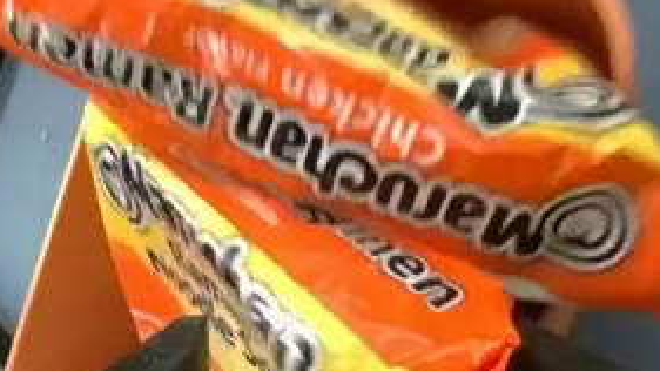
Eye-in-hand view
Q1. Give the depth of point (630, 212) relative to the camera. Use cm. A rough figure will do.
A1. Somewhere near 11cm.

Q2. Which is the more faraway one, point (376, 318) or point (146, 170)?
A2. Point (146, 170) is the more distant one.

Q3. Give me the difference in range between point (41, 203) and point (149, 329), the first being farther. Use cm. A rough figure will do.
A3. By about 21cm.

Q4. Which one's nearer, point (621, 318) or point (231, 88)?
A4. Point (231, 88) is closest.

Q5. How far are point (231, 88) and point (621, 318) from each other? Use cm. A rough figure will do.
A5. approx 14cm

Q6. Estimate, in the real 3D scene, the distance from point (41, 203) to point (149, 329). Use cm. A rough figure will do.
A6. Close to 23cm.

